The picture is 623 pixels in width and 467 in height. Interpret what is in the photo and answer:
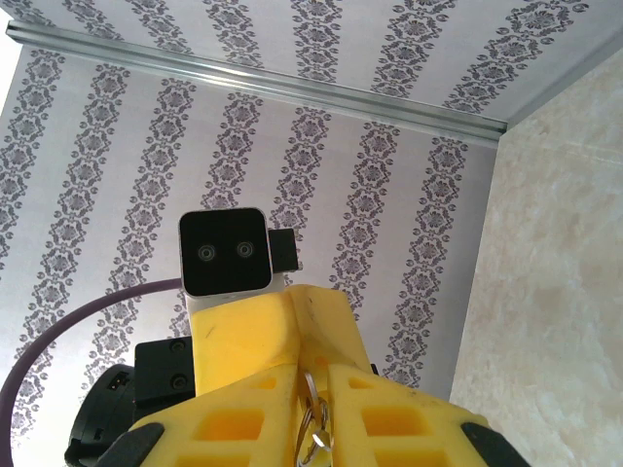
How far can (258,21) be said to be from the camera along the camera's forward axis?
0.570 metres

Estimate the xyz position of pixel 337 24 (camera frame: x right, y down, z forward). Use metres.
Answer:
(0.036, -0.301, 0.537)

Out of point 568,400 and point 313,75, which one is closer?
point 568,400

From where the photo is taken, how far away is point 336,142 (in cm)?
73.0

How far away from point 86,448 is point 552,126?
23.05 inches

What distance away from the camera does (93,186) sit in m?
0.727

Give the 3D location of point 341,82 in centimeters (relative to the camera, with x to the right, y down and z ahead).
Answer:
(5.3, -28.2, 69.3)

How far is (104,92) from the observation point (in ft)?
2.423

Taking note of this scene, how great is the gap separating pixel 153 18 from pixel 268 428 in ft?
2.392

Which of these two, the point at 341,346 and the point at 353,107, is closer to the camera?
the point at 341,346

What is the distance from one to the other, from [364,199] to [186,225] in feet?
1.859

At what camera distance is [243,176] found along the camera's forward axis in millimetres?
728

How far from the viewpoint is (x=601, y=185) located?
38.0 centimetres

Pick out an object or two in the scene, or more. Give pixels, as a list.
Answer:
- thin metal key ring (314, 419)

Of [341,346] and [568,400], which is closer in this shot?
[341,346]

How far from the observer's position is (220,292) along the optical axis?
180 millimetres

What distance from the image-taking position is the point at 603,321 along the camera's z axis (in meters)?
0.338

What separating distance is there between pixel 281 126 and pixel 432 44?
0.309m
